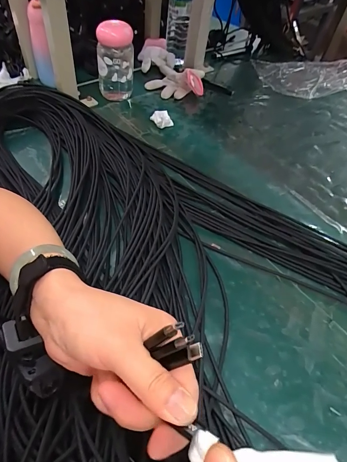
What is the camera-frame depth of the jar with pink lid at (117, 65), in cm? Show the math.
Opposite edges: (114, 19), (116, 101)
True span across the view ≈ 15.8 cm
Apparent span = √((116 - 114)² + (101 - 19)²) = 82 px
Focal length ≈ 300 px
Distance = focal length · true span / apparent span = 300 · 15.8 / 82 = 57.8 cm
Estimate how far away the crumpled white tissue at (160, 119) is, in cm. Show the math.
Opposite edges: (149, 119), (171, 119)
True span across the view ≈ 4.2 cm
Apparent span = 171 - 149 = 22 px
Distance = focal length · true span / apparent span = 300 · 4.2 / 22 = 57.3 cm
